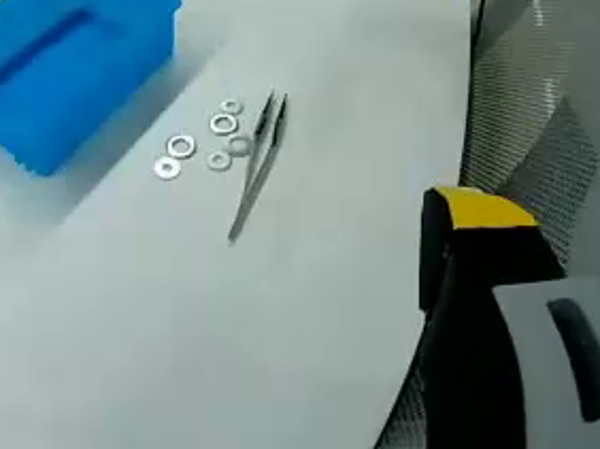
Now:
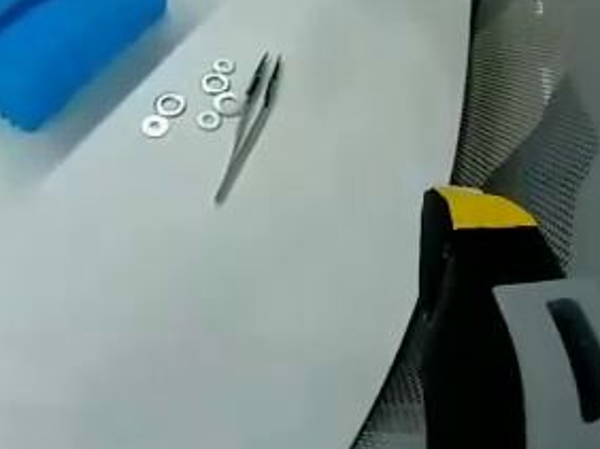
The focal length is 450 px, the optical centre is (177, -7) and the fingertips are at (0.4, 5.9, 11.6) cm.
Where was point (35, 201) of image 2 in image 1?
[48, 240]
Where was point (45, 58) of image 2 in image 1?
[57, 103]
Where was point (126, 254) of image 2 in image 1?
[142, 292]
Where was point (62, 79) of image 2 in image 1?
[74, 124]
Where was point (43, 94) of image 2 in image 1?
[56, 139]
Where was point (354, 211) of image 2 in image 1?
[360, 243]
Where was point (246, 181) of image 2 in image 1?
[257, 219]
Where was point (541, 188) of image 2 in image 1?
[541, 206]
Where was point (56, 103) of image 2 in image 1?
[69, 147]
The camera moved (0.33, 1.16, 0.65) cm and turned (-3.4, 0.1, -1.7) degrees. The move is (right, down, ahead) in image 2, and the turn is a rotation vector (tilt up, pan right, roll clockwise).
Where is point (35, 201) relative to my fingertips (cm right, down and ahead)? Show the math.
In image 1: (48, 240)
Lens distortion: too large to triangulate
Depth by eye ≈ 21.8 cm
Right of the camera ≈ -7.8 cm
Down from the camera ≈ 11.4 cm
From the fingertips = (right, down, depth) - fingertips = (-7.8, 11.4, 21.8) - (0.4, 5.9, 11.6) = (-8.2, 5.5, 10.2) cm
Would the fingertips close on that exact spot? no
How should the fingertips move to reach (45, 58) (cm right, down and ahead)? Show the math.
In image 1: (57, 103)
Lens distortion: too large to triangulate
Depth by eye ≈ 24.1 cm
Right of the camera ≈ -7.3 cm
Down from the camera ≈ 3.6 cm
From the fingertips = (right, down, depth) - fingertips = (-7.3, 3.6, 24.1) - (0.4, 5.9, 11.6) = (-7.7, -2.3, 12.5) cm
Would the fingertips close on that exact spot? no
